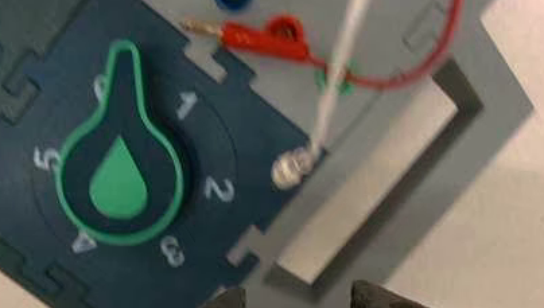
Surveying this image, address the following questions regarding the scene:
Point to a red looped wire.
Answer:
(446, 43)

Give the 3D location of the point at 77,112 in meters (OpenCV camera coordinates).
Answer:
(-0.068, -0.014, 0.203)

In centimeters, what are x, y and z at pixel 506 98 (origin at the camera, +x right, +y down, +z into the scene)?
(8.2, -1.9, 20.3)

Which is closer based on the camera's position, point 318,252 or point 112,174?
point 112,174

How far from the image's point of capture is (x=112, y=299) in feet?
0.680

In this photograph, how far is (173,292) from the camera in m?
0.207

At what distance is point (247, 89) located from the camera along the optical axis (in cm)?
20.3

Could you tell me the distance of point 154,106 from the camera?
20.2 centimetres

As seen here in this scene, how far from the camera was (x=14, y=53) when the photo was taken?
0.201 m

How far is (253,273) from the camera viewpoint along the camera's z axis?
0.681 feet

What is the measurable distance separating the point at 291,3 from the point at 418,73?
50mm

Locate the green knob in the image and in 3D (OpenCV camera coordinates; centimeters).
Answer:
(120, 168), at (-4.9, 0.5, 18.4)

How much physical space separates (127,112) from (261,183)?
5.3 centimetres

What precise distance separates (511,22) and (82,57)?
20.4 centimetres

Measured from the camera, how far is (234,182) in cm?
20.5

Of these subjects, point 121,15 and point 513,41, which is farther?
point 513,41

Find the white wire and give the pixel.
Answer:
(362,2)

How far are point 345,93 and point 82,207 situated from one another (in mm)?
97

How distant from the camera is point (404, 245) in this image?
207 millimetres

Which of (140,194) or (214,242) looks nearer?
(140,194)
